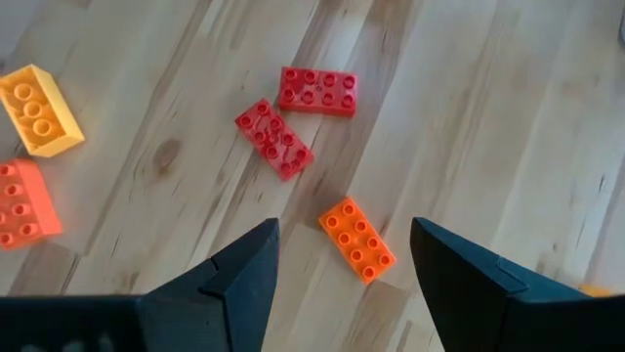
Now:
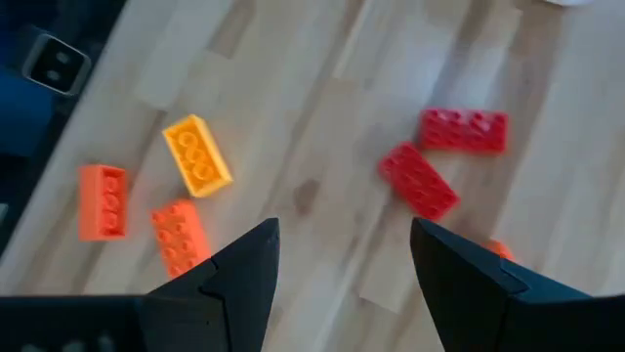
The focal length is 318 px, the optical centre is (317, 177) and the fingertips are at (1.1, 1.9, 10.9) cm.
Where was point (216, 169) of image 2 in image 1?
[61, 125]
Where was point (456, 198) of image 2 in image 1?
[310, 155]
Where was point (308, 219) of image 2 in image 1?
[168, 179]
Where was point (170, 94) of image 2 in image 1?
[12, 43]
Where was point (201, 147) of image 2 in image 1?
[42, 101]
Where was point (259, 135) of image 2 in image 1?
[116, 92]
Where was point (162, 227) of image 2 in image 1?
out of view
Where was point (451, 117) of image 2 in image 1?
[305, 77]
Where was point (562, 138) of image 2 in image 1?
[409, 102]
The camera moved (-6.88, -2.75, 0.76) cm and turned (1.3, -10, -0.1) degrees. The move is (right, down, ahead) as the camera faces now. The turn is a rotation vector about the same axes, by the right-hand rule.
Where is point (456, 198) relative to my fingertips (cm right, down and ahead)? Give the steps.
Same point in image 1: (310, 155)
Lens distortion: small
With the camera's turn undone = (310, 155) rotated by (-1.3, 10, 0.1) degrees = (366, 162)
Parallax in x = 366 - 456 = -90 px
Pixels from centre = 366 - 317 = 49 px
Depth = (focal length × move right - pixels from centre × move ahead) / parallax = (318 × (-6.88) - 49 × 0.76) / (-90) = (-2187.84 - 37.24) / (-90) = -2225.08 / (-90) = 24.7 cm
Right of the camera = (x - centre x) × depth / focal length = (456 - 317) × 24.7 / 318 = 10.8 cm
Down from the camera = (y - centre y) × depth / focal length = (198 - 177) × 24.7 / 318 = 1.6 cm
From the fingertips = (right, down, depth) - fingertips = (10.8, 1.6, 24.7) - (1.1, 1.9, 10.9) = (9.7, -0.3, 13.8) cm
Between the fingers? no
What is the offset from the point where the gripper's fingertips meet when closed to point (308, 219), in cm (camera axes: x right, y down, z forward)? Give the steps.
Same point in image 1: (168, 179)
Lens distortion: small
With the camera's turn undone = (168, 179) rotated by (-1.3, 10, 0.1) degrees = (231, 186)
Parallax in x = 231 - 308 = -77 px
Pixels from centre = 231 - 317 = -86 px
Depth = (focal length × move right - pixels from centre × move ahead) / parallax = (318 × (-6.88) - (-86) × 0.76) / (-77) = (-2187.84 - (-65.36)) / (-77) = -2122.48 / (-77) = 27.6 cm
Right of the camera = (x - centre x) × depth / focal length = (308 - 317) × 27.6 / 318 = -0.8 cm
Down from the camera = (y - centre y) × depth / focal length = (219 - 177) × 27.6 / 318 = 3.6 cm
From the fingertips = (right, down, depth) - fingertips = (-0.8, 3.6, 27.6) - (1.1, 1.9, 10.9) = (-1.9, 1.7, 16.7) cm
Between the fingers? no
